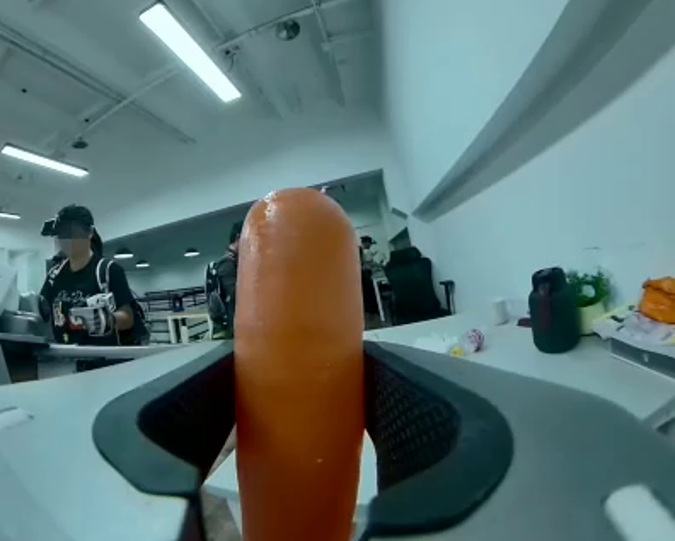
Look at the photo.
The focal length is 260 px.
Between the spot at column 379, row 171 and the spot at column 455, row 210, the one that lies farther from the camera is the spot at column 379, row 171.
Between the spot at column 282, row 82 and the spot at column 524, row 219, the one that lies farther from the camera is the spot at column 282, row 82.
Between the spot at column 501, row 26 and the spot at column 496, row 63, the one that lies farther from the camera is the spot at column 496, row 63.
